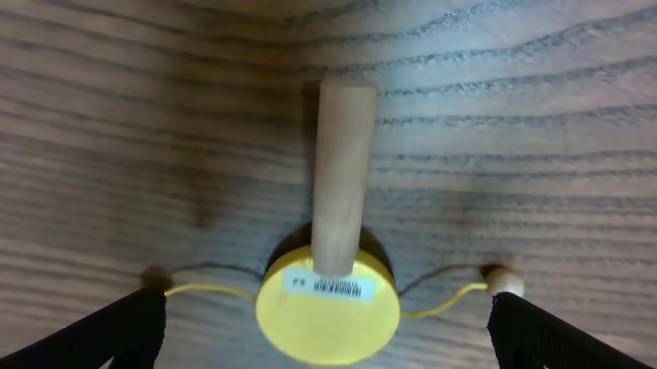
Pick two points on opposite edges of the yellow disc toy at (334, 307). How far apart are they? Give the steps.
True size ≈ 4.9 cm
Edge pixels: (256, 300), (400, 313)
Size in the image = √((400 - 256)² + (313 - 300)²) = 145 px
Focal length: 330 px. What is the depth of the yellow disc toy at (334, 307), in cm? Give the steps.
Depth = focal length × true size / size in the image = 330 × 4.9 / 145 = 11.2 cm
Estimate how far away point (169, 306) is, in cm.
12.7
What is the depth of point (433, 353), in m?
0.13
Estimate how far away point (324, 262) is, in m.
0.10
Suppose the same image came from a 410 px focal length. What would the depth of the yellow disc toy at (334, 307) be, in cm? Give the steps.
Depth = focal length × true size / size in the image = 410 × 4.9 / 145 = 13.9 cm
